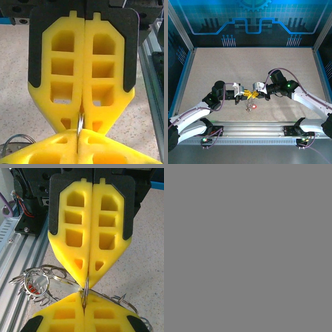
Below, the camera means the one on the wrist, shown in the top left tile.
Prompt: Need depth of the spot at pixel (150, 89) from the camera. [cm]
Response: 44.3 centimetres.

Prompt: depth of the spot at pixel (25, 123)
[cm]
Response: 37.9 centimetres.

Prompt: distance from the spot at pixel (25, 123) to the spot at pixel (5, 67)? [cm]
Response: 18.6 centimetres.

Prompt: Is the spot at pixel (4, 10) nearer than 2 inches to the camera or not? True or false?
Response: False.

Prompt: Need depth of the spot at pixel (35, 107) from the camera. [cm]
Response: 40.9 centimetres.

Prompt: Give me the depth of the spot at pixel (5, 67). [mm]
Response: 507 millimetres.

